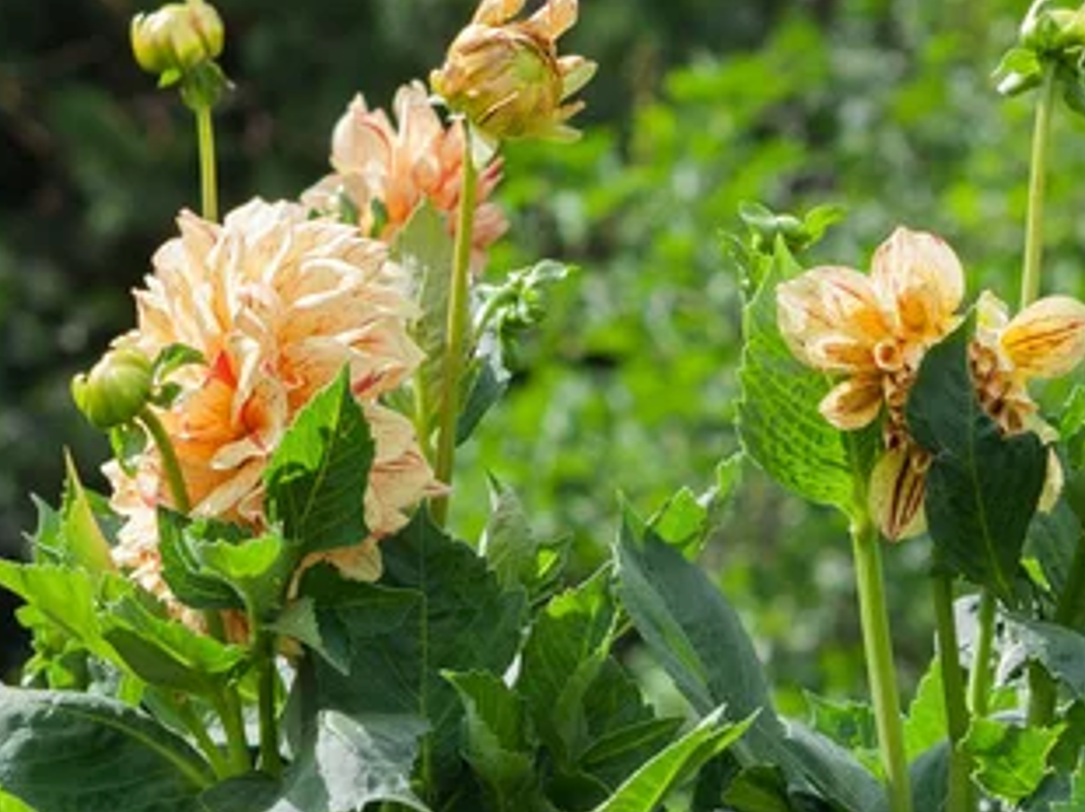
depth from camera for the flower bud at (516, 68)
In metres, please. 1.73
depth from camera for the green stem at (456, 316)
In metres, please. 1.76
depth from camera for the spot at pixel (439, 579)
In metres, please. 1.69
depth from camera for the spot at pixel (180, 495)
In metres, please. 1.67
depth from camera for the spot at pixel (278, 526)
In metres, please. 1.65
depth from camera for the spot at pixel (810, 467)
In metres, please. 1.69
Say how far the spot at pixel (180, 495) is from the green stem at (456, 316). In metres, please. 0.15
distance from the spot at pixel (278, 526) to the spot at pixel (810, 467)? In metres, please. 0.19
